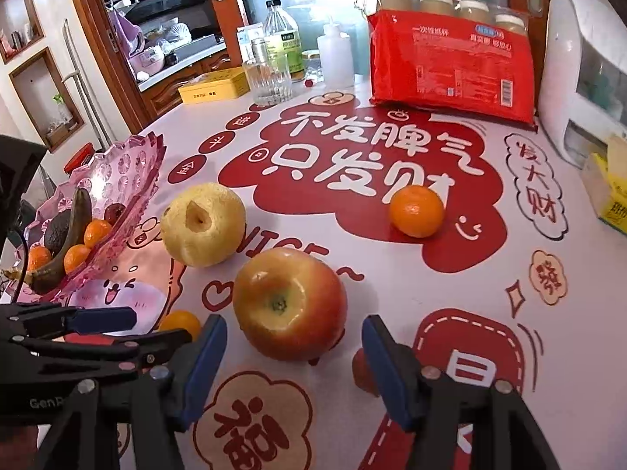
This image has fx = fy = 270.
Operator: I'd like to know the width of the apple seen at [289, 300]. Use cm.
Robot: 6.3
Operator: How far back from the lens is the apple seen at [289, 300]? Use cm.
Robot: 13.6
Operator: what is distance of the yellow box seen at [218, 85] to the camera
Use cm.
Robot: 47.9
